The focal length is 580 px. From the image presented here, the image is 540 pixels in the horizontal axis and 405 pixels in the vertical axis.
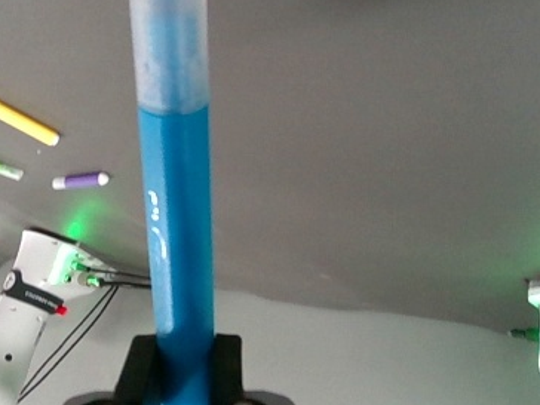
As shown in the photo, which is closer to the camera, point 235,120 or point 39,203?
point 235,120

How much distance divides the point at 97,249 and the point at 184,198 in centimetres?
111.5

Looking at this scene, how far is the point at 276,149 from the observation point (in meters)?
0.517

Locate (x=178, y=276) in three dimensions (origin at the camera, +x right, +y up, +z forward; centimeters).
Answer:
(-2.2, -1.8, 13.9)

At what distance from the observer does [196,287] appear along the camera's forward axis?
5.60 inches

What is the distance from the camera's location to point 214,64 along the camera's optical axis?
0.417 metres

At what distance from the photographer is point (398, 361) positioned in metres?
0.922

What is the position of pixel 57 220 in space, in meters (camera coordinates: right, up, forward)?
(-0.400, -0.033, 1.044)

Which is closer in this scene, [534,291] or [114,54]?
[114,54]

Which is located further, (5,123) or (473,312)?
(473,312)

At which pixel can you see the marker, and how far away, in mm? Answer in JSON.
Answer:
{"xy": [174, 217], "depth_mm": 132}

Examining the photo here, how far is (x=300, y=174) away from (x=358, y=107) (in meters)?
0.145

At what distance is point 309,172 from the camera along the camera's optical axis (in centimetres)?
54.4

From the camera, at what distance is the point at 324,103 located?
0.424 meters

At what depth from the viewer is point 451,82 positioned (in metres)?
0.364

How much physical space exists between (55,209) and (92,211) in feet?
0.361

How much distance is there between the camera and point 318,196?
58.8 centimetres

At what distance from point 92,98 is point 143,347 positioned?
16.63 inches
